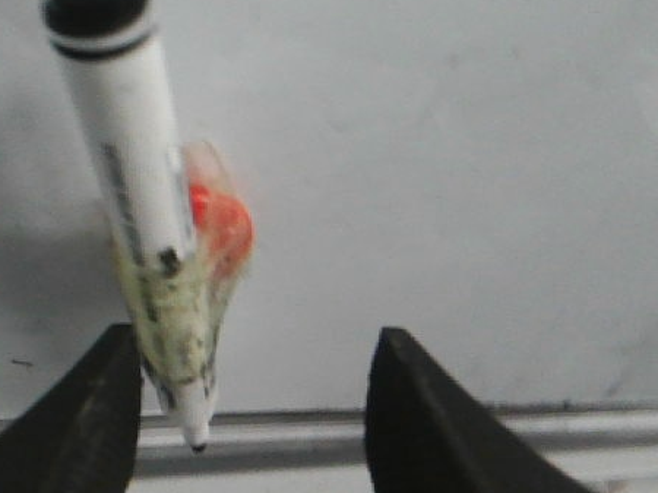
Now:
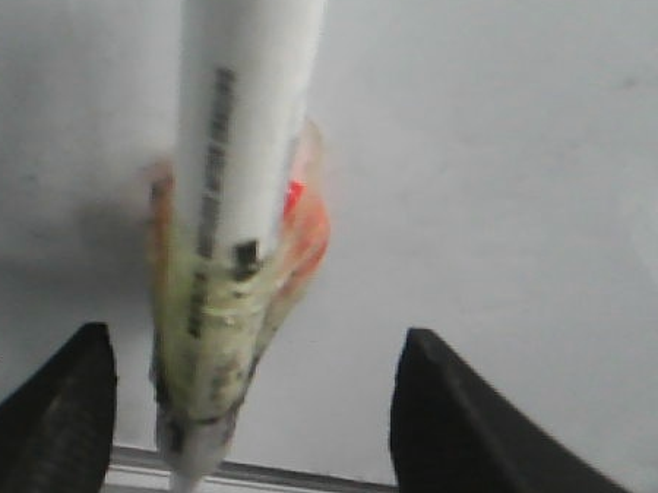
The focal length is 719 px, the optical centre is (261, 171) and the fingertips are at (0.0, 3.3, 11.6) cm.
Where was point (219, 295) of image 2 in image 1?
[159, 289]
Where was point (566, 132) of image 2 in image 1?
[416, 106]
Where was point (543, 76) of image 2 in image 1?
[379, 70]
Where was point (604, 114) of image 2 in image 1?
[442, 86]
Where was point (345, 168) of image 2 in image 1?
[251, 168]
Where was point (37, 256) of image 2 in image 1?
[38, 281]
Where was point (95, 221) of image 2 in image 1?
[73, 247]
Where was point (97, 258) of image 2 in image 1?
[82, 273]
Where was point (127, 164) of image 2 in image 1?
[85, 202]
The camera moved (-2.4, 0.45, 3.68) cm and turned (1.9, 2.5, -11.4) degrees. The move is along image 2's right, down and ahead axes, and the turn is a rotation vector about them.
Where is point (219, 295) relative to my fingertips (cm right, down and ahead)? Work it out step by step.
Same point in image 1: (159, 289)
Lens distortion: small
With the camera's turn undone = (159, 289) rotated by (-1.9, -2.5, 11.4) degrees = (102, 289)
Parallax in x = 102 - 219 = -117 px
Pixels from centre = 102 - 261 = -159 px
Depth = (focal length * move right - pixels from centre * move ahead) / parallax = (719 * (-2.4) - (-159) * 3.68) / (-117) = (-1725.6 - (-585.12)) / (-117) = -1140.48 / (-117) = 9.7 cm
Right of the camera = (x - centre x) * depth / focal length = (219 - 261) * 9.7 / 719 = -0.6 cm
Down from the camera = (y - centre y) * depth / focal length = (295 - 171) * 9.7 / 719 = 1.7 cm
From the fingertips = (right, down, depth) - fingertips = (-0.6, 1.7, 9.7) - (0.0, 3.3, 11.6) = (-0.6, -1.6, -1.9) cm
Between the fingers? no
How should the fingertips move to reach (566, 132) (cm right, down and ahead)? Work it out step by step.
Same point in image 1: (416, 106)
Lens distortion: small
With the camera's turn undone = (416, 106) rotated by (-1.9, -2.5, 11.4) degrees = (391, 159)
Parallax in x = 391 - 566 = -175 px
Pixels from centre = 391 - 261 = 130 px
Depth = (focal length * move right - pixels from centre * move ahead) / parallax = (719 * (-2.4) - 130 * 3.68) / (-175) = (-1725.6 - 478.4) / (-175) = -2204 / (-175) = 12.6 cm
Right of the camera = (x - centre x) * depth / focal length = (566 - 261) * 12.6 / 719 = 5.3 cm
Down from the camera = (y - centre y) * depth / focal length = (132 - 171) * 12.6 / 719 = -0.7 cm
From the fingertips = (right, down, depth) - fingertips = (5.3, -0.7, 12.6) - (0.0, 3.3, 11.6) = (5.3, -4.0, 1.0) cm
Between the fingers? no
